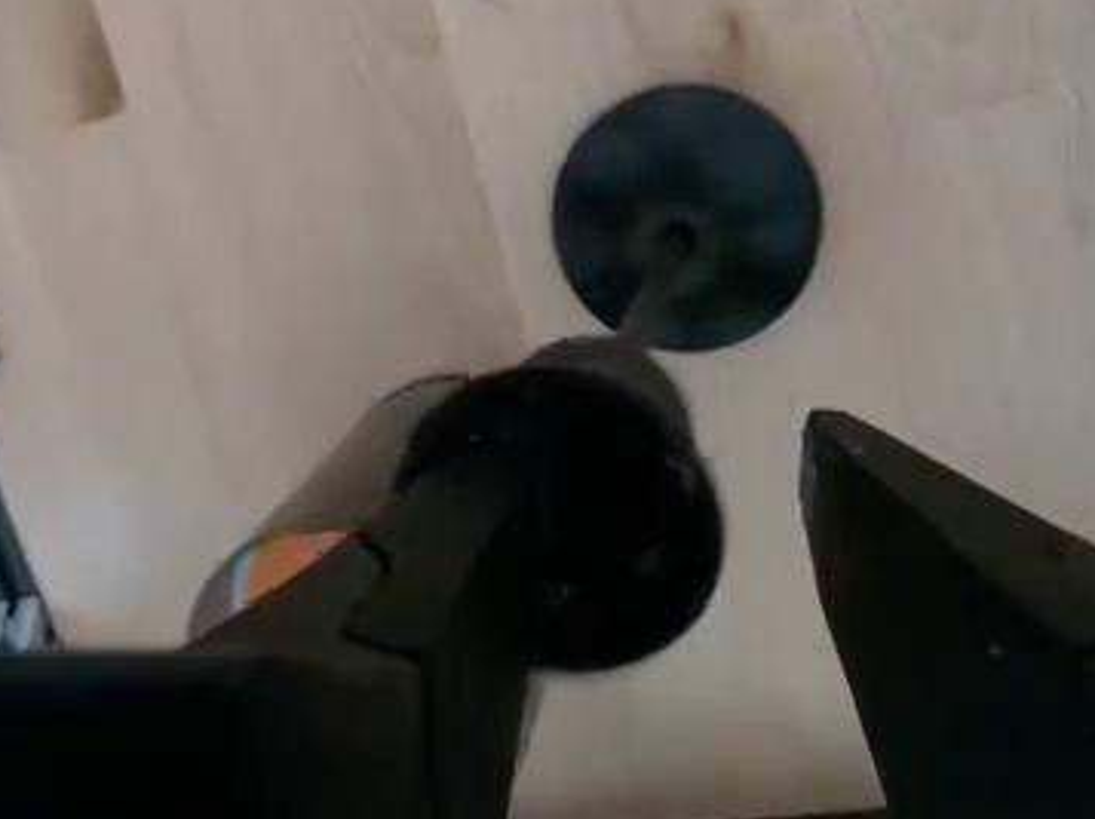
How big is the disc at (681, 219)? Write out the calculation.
Actual size ≈ 6.7 cm
Endpoints: (553, 219), (820, 219)
Size in pixels = 820 - 553 = 267 px
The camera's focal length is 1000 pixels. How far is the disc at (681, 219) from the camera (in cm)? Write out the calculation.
Depth = focal length * actual size / size in pixels = 1000 * 6.7 / 267 = 25.1 cm
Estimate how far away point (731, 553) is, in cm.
27.5
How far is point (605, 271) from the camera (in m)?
0.25
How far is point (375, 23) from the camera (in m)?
0.26
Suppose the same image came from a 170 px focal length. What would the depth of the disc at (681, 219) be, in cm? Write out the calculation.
Depth = focal length * actual size / size in pixels = 170 * 6.7 / 267 = 4.3 cm
